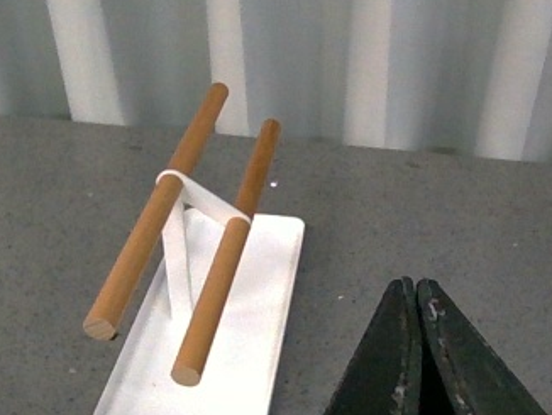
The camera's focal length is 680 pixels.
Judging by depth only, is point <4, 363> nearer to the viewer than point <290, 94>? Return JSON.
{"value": true}
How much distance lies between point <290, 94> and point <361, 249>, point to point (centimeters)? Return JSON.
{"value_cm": 19.7}
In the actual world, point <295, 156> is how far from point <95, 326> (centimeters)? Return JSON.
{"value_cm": 39.4}
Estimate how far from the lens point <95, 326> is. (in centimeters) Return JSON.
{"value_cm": 31.9}
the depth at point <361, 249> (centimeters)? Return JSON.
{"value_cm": 56.2}
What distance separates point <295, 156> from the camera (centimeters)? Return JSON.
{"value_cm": 68.6}
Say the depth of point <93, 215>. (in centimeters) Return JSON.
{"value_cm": 60.0}
